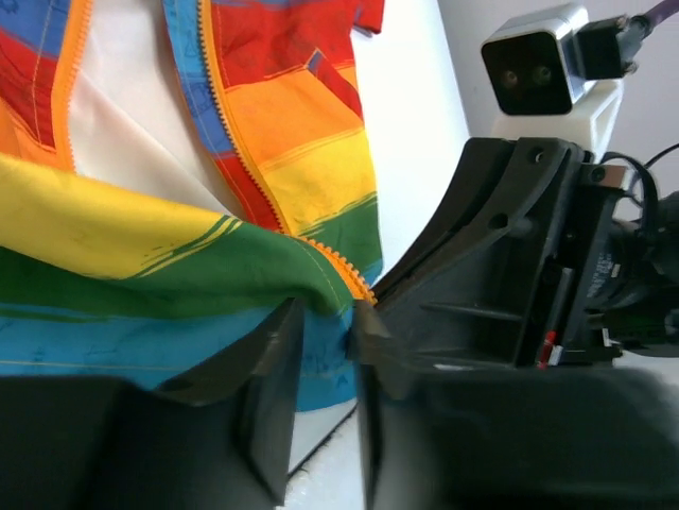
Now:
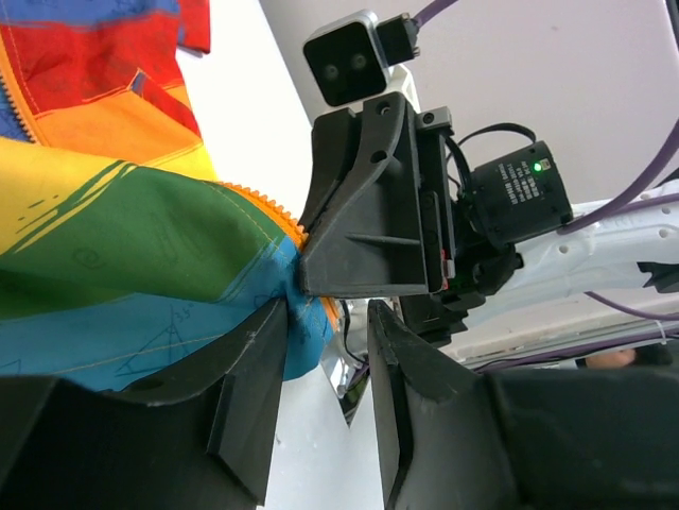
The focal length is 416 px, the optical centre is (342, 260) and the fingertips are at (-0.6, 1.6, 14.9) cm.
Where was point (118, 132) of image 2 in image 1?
[290, 110]
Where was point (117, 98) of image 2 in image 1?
[294, 76]
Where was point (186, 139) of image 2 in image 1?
[349, 122]
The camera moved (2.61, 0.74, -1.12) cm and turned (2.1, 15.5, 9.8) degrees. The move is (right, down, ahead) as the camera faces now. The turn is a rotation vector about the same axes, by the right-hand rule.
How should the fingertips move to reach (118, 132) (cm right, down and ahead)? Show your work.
In image 1: (290, 110)
Lens distortion: small, but there's too little parallax to triangulate reliably
Depth by eye ≈ 30.0 cm
Right of the camera ≈ -16.4 cm
Down from the camera ≈ -9.4 cm
From the fingertips = (right, down, depth) - fingertips = (-16.4, -9.4, 30.0) - (-0.6, 1.6, 14.9) = (-15.8, -11.0, 15.1) cm
Between the fingers? no
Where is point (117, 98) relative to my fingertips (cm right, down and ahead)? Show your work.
In image 1: (294, 76)
Lens distortion: small, but there's too little parallax to triangulate reliably
Depth by eye ≈ 30.8 cm
Right of the camera ≈ -16.9 cm
Down from the camera ≈ -12.2 cm
From the fingertips = (right, down, depth) - fingertips = (-16.9, -12.2, 30.8) - (-0.6, 1.6, 14.9) = (-16.3, -13.8, 15.9) cm
Between the fingers? no
